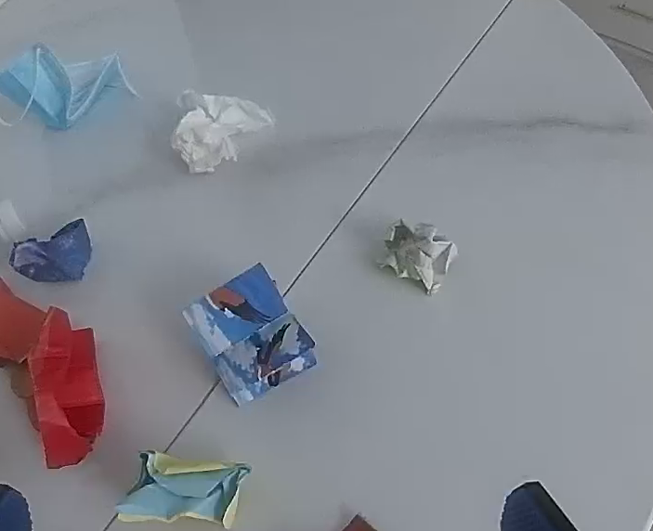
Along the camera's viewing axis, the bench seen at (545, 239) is 357 mm out.
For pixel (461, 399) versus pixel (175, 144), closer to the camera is pixel (461, 399).
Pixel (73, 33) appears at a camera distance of 619 mm.
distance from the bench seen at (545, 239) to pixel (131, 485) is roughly 292 mm
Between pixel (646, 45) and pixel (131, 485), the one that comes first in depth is pixel (131, 485).
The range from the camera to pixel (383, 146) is 422 mm.
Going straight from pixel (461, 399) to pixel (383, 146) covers 206 mm.
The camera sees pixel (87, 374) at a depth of 304 mm.
